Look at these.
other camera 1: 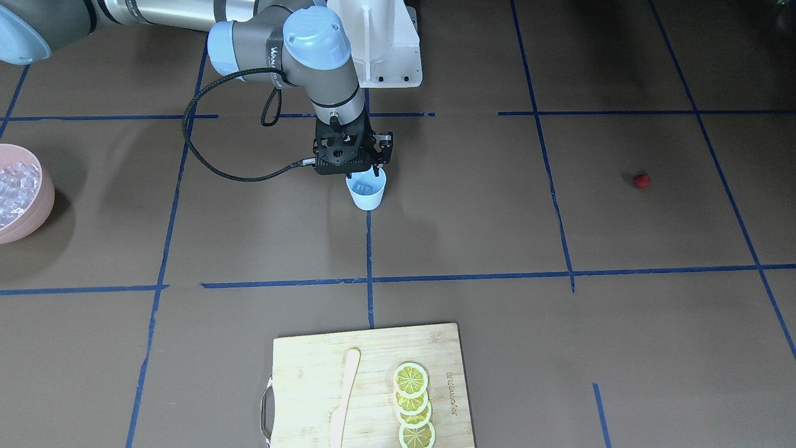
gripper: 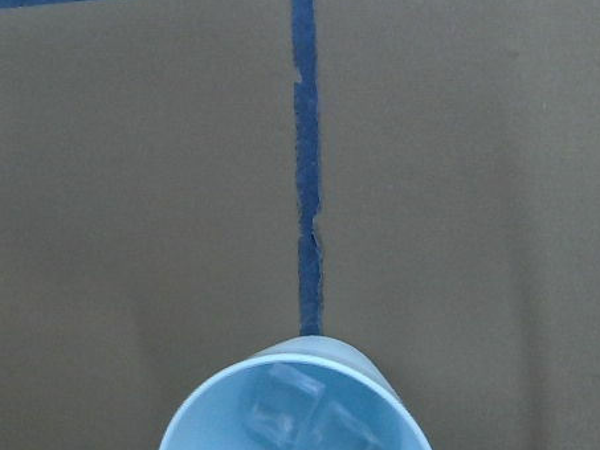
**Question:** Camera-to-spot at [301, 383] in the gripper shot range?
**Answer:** 24 centimetres

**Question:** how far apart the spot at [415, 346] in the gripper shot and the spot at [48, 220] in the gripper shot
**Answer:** 16 centimetres

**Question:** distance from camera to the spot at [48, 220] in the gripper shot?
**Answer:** 26 centimetres

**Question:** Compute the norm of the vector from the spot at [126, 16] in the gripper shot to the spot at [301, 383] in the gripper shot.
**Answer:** 17 centimetres

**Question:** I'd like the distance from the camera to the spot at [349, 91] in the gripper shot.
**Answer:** 24 centimetres

